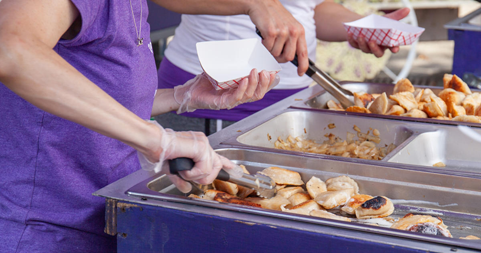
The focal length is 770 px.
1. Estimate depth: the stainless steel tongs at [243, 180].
102 cm.
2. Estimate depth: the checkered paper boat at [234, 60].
123 cm.
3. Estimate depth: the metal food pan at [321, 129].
138 cm.
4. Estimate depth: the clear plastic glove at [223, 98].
120 cm.
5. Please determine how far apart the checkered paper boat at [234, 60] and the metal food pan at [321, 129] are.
24 cm.
